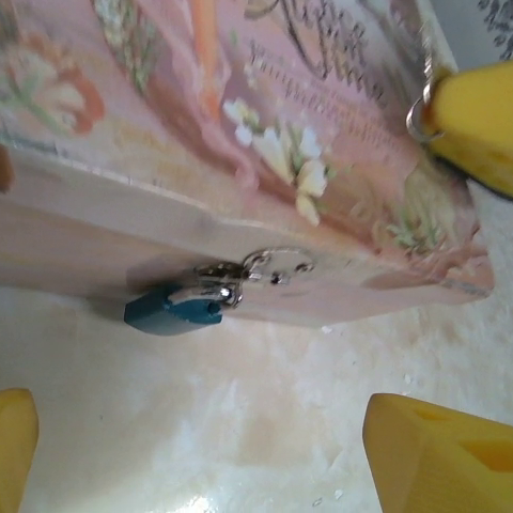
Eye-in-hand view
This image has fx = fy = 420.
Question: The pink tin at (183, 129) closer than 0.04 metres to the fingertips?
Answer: no

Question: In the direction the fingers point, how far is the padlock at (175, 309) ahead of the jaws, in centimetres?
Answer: around 4.5 centimetres

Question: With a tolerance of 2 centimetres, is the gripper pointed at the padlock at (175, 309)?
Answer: yes

